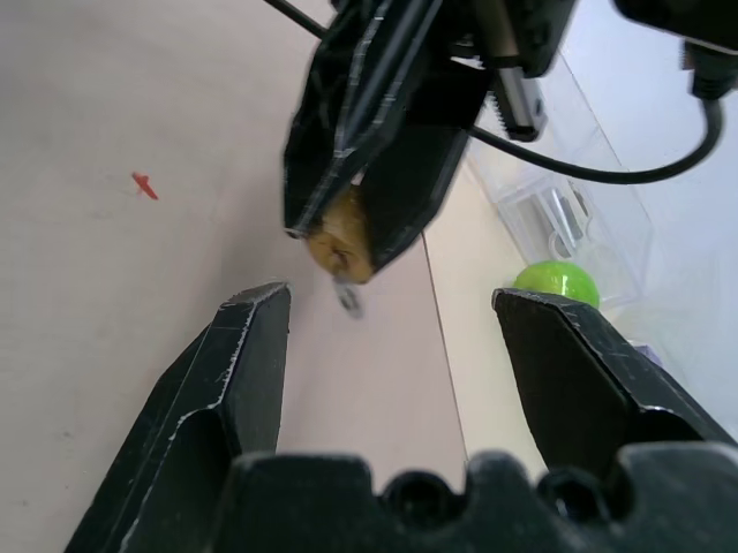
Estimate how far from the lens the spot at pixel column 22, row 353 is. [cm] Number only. 15.4
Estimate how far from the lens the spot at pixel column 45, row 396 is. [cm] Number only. 15.5
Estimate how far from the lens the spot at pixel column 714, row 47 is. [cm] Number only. 10.8
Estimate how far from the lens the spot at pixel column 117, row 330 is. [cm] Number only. 17.9
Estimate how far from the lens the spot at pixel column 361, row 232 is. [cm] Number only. 11.7
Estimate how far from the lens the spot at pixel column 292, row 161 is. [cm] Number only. 9.6
